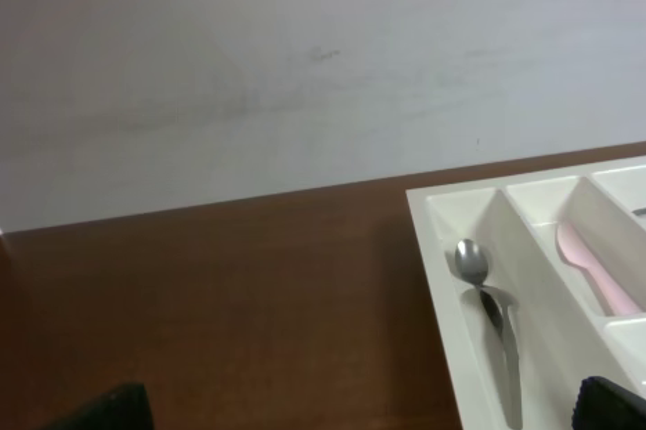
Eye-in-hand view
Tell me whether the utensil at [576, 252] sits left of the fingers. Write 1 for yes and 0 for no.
0
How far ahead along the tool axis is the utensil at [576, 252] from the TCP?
29.3 centimetres
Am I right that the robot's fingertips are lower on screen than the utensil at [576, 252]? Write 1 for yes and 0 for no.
1
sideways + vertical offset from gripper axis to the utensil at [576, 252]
19.1 centimetres right, 11.4 centimetres down
